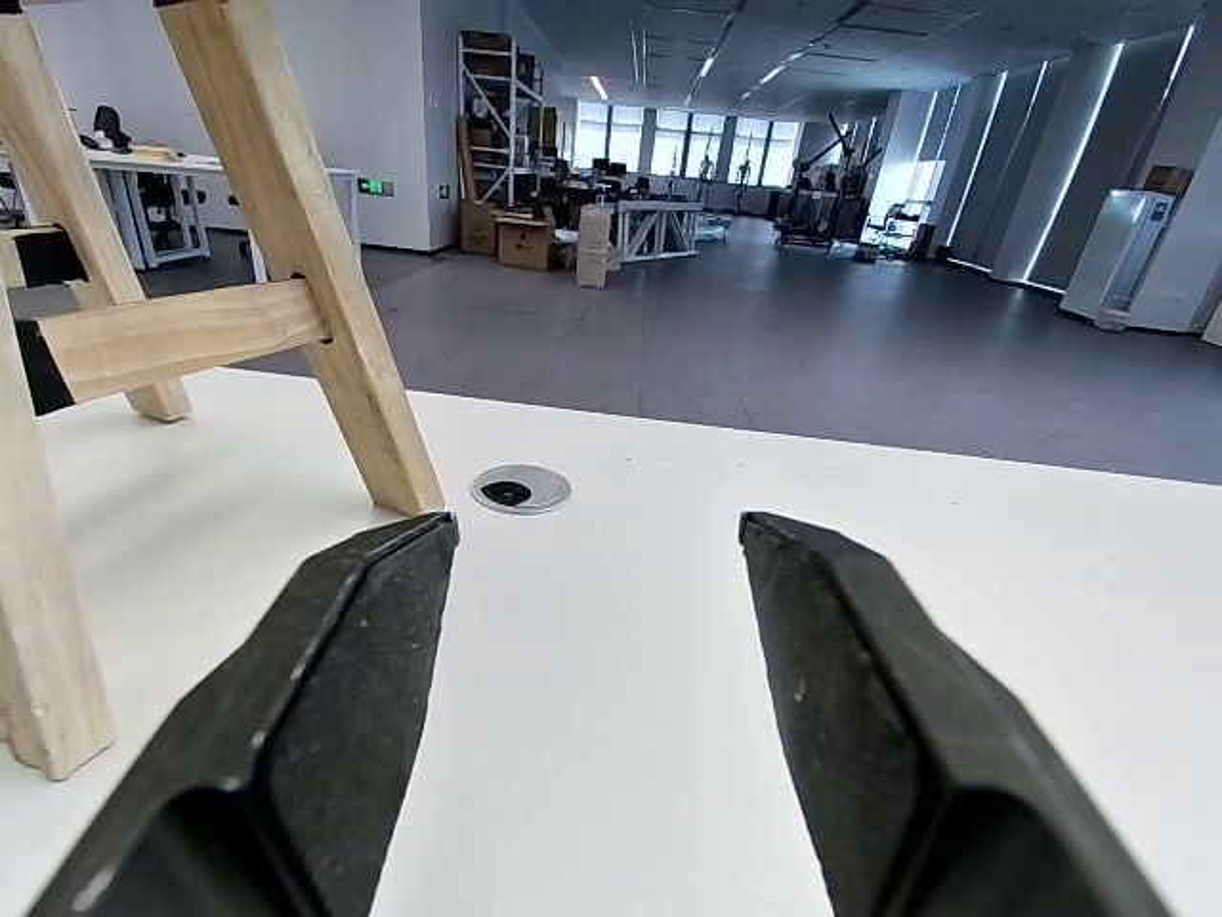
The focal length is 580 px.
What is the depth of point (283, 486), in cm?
31.9
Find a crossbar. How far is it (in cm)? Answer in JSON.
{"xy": [174, 335], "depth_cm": 19.5}
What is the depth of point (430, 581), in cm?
9.1
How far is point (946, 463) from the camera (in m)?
0.42
